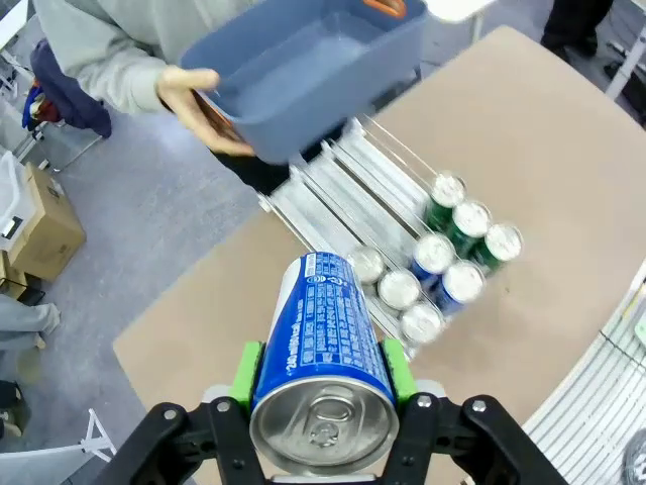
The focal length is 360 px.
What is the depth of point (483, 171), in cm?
61.7
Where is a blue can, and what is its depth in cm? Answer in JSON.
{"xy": [320, 349], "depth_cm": 11.3}
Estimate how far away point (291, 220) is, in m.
0.641
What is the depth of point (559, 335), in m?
0.507
